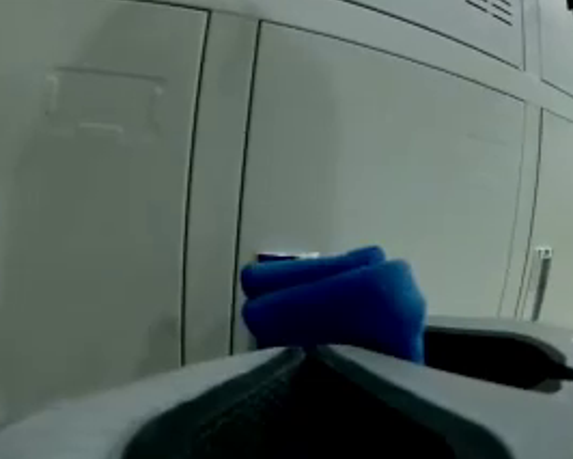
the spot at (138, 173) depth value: 7.1 in
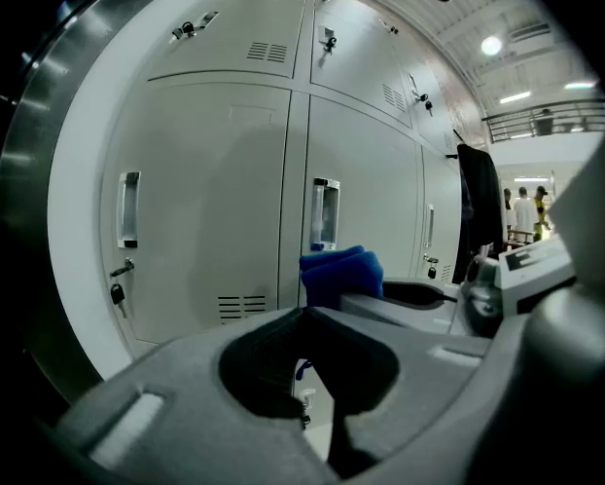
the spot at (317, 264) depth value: 5.7 in
